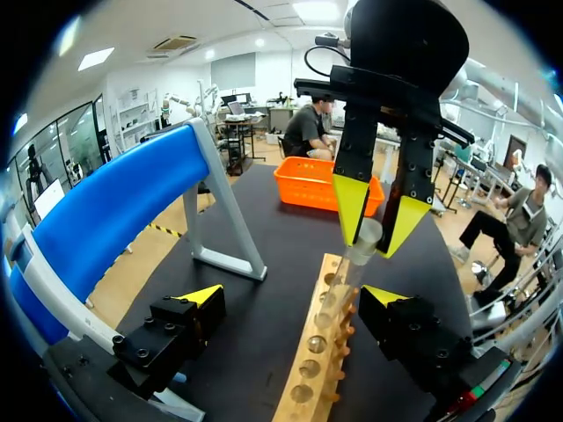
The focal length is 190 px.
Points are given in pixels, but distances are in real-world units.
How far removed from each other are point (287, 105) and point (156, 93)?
10.864 ft

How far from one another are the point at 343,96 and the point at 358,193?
7.1cm

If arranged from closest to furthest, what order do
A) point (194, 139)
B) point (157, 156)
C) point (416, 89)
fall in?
point (416, 89), point (157, 156), point (194, 139)

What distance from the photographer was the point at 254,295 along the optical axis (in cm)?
30.1

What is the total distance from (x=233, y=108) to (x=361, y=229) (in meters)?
2.551

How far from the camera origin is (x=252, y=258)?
0.982 ft

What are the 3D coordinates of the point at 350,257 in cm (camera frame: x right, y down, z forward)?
(3.6, 2.3, 10.8)

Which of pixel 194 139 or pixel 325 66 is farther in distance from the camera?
pixel 325 66

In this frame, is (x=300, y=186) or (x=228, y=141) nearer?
(x=300, y=186)

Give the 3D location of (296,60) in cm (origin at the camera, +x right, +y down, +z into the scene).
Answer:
(16.5, -425.4, 360.5)

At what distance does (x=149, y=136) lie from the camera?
2179 mm

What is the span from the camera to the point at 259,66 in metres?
3.942

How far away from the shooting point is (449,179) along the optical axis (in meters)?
2.926

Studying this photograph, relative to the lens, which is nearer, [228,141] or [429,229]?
[429,229]

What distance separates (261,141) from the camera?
3853mm

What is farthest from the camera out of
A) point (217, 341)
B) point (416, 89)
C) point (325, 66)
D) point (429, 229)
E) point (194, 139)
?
point (325, 66)

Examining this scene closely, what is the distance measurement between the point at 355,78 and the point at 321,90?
0.087 feet

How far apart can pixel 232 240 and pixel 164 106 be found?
2697mm

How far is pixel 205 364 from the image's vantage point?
0.194 m

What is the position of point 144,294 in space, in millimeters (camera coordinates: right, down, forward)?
(-293, 151, 268)

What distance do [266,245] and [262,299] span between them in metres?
0.129

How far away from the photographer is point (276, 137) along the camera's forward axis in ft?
11.408

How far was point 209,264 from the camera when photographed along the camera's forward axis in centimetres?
35.0
